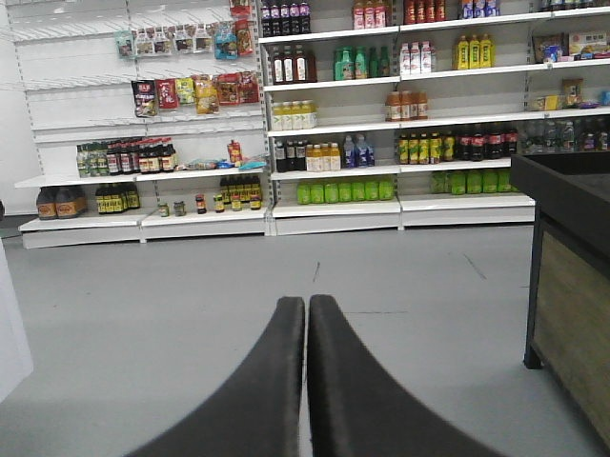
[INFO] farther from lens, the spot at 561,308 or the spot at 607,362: spot at 561,308
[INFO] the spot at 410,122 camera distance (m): 3.1
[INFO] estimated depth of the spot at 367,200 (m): 3.3
